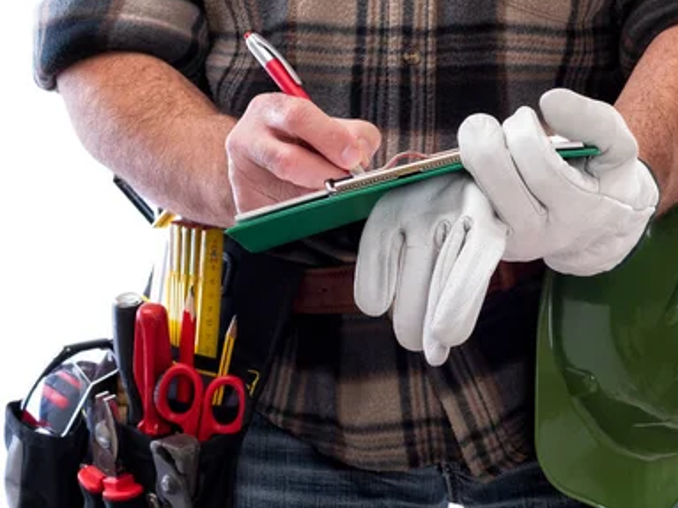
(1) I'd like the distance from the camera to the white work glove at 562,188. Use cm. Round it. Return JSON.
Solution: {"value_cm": 137}
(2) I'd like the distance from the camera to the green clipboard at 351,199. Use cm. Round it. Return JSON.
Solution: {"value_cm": 135}
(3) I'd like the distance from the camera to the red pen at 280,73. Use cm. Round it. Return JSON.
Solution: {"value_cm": 151}
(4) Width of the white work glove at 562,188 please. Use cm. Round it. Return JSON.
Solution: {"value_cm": 13}
